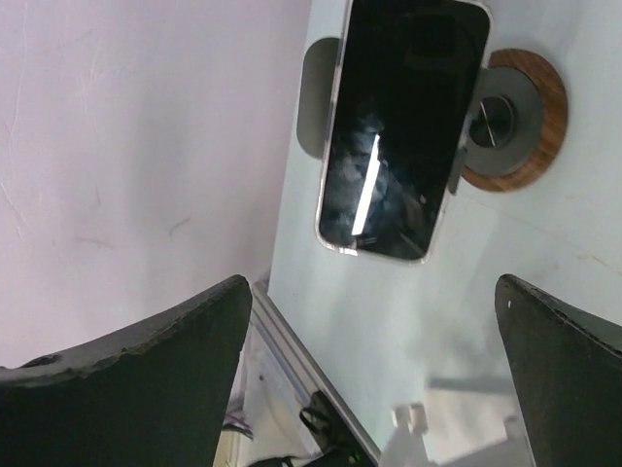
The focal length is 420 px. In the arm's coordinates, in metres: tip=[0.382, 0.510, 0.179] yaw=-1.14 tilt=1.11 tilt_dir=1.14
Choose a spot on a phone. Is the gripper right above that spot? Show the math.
Phone: pixel (413, 44)
Going straight down, the gripper lands at: (589, 239)
Offset right in the image ≈ -0.045 m
Offset up in the image ≈ 0.103 m
Image right, in the arm's axes = (cos(yaw), sin(yaw)) = (cos(-1.14), sin(-1.14)) = (0.418, -0.909)
Image up, in the arm's axes = (-sin(yaw), cos(yaw)) = (0.909, 0.418)
Move = offset right * image right + offset up * image up = -0.045 * (0.418, -0.909) + 0.103 * (0.909, 0.418) = (0.075, 0.084) m
Goal = tip + move = (0.382, 0.510) + (0.075, 0.084) = (0.457, 0.594) m
Distance to move = sqrt(0.075^2 + 0.084^2) = 0.113 m
Lined up (within 0.02 m)? 0.113 >= 0.02, so no
